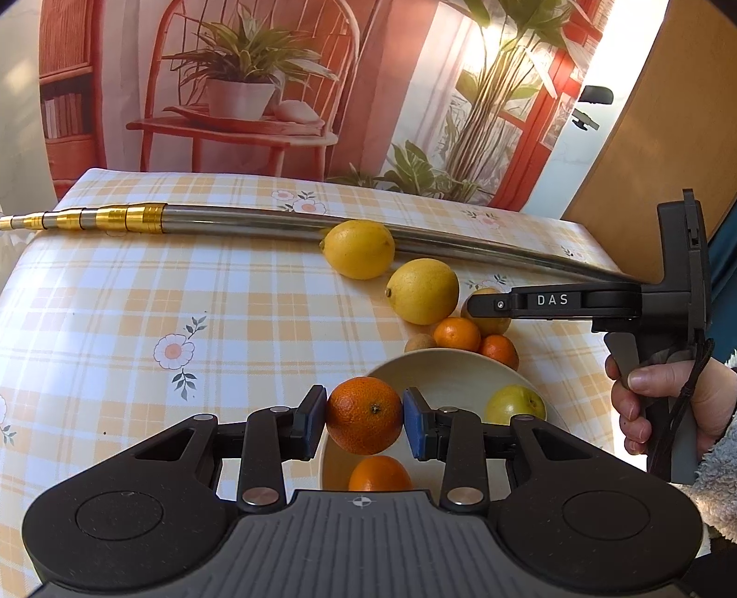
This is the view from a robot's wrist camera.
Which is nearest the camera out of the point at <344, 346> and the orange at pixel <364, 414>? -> Measured from the camera, the closer of the point at <344, 346> and the orange at pixel <364, 414> is the orange at pixel <364, 414>.
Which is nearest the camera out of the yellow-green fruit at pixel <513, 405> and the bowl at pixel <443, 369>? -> Measured from the camera, the closer of the yellow-green fruit at pixel <513, 405> and the bowl at pixel <443, 369> is the yellow-green fruit.
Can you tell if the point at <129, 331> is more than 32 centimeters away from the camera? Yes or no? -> no
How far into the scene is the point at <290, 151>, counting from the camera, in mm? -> The point at <290, 151> sits 681 millimeters from the camera.
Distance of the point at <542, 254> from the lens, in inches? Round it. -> The range from the camera to the point at <542, 254> is 16 inches.
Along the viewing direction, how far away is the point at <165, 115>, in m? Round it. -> The point at <165, 115> sits 0.56 meters from the camera.
